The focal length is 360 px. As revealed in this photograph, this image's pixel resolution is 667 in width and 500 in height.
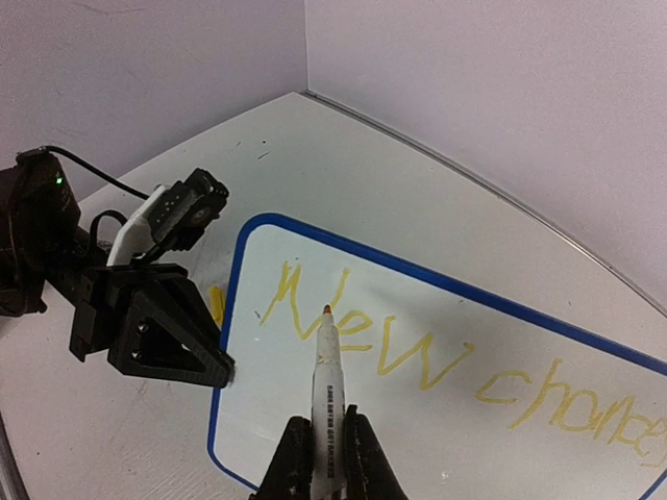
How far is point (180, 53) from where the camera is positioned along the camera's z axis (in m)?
0.52

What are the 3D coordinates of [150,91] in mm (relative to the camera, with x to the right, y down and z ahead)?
(-297, -272, 518)

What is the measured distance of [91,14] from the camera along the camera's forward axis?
0.37 meters

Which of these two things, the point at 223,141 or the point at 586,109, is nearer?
the point at 586,109

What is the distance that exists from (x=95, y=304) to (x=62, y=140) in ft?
1.42

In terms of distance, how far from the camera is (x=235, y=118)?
645 millimetres

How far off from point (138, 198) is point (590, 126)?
2.127 ft

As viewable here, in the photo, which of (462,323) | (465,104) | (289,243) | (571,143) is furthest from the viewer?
(465,104)

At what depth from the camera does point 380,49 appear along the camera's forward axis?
0.55m

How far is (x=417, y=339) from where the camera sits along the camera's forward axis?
0.533ft

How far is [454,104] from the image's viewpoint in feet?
1.67

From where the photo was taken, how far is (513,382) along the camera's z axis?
0.485 feet

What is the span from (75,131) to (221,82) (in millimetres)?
285

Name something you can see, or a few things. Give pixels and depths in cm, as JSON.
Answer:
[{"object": "white marker", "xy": [328, 376], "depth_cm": 10.1}]

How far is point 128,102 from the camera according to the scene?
0.50 meters

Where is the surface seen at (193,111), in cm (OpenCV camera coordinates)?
(-24.6, -26.0, 60.3)

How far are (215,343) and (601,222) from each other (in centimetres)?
50.9
